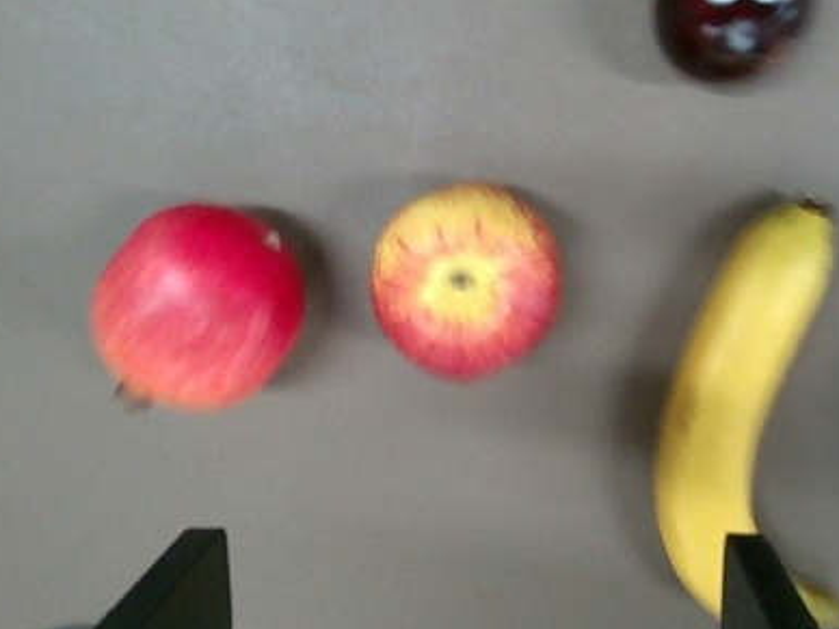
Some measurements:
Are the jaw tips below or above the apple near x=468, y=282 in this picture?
below

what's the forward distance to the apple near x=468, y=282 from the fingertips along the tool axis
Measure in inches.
5.4 in

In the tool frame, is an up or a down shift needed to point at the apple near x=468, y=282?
up

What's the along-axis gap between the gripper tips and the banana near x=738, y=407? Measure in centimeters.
16.7 cm

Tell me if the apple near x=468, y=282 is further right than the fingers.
nope

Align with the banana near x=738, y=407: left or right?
right

